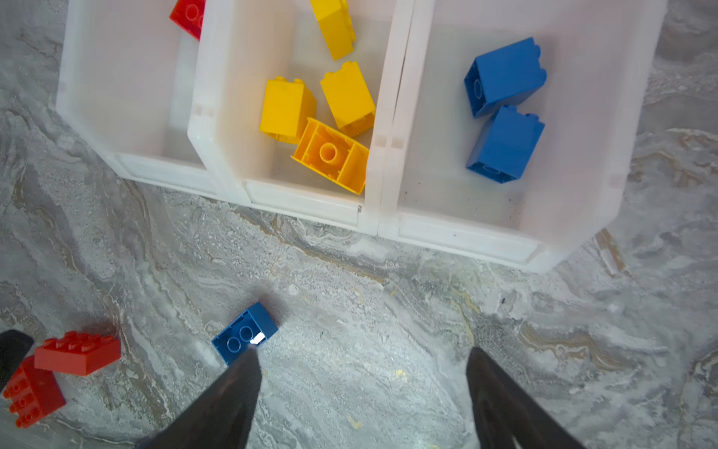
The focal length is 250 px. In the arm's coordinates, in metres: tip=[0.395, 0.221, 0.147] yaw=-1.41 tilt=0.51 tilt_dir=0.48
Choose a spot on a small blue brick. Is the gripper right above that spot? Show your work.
Small blue brick: pixel (505, 75)
Spot straight below the gripper: (383, 282)
Error right in the picture ≈ 0.085 m
Error up in the picture ≈ 0.143 m
Picture right, in the arm's axes = (cos(yaw), sin(yaw)) = (cos(-1.41), sin(-1.41)) = (0.160, -0.987)
Picture up, in the arm's axes = (-sin(yaw), cos(yaw)) = (0.987, 0.160)
Move = error right × picture right + error up × picture up = 0.085 × (0.160, -0.987) + 0.143 × (0.987, 0.160) = (0.155, -0.061) m
Goal = tip + move = (0.395, 0.221) + (0.155, -0.061) = (0.550, 0.160) m
Distance to move = √(0.155² + (-0.061)²) = 0.167 m
Lined up (within 0.02 m)? 0.167 ≥ 0.02, so no
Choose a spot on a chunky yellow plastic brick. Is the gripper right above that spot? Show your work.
Chunky yellow plastic brick: pixel (345, 88)
Spot straight below the gripper: (383, 282)
Error right in the picture ≈ -0.026 m
Error up in the picture ≈ 0.144 m
Picture right, in the arm's axes = (cos(yaw), sin(yaw)) = (cos(-1.41), sin(-1.41)) = (0.160, -0.987)
Picture up, in the arm's axes = (-sin(yaw), cos(yaw)) = (0.987, 0.160)
Move = error right × picture right + error up × picture up = -0.026 × (0.160, -0.987) + 0.144 × (0.987, 0.160) = (0.138, 0.049) m
Goal = tip + move = (0.395, 0.221) + (0.138, 0.049) = (0.533, 0.270) m
Distance to move = √(0.138² + 0.049²) = 0.146 m
Lined up (within 0.02 m)? 0.146 ≥ 0.02, so no
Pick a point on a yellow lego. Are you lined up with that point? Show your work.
Yellow lego: pixel (290, 103)
Spot straight below the gripper: (383, 282)
Error right in the picture ≈ -0.070 m
Error up in the picture ≈ 0.137 m
Picture right, in the arm's axes = (cos(yaw), sin(yaw)) = (cos(-1.41), sin(-1.41)) = (0.160, -0.987)
Picture up, in the arm's axes = (-sin(yaw), cos(yaw)) = (0.987, 0.160)
Move = error right × picture right + error up × picture up = -0.070 × (0.160, -0.987) + 0.137 × (0.987, 0.160) = (0.124, 0.091) m
Goal = tip + move = (0.395, 0.221) + (0.124, 0.091) = (0.519, 0.312) m
Distance to move = √(0.124² + 0.091²) = 0.154 m
Lined up (within 0.02 m)? 0.154 ≥ 0.02, so no
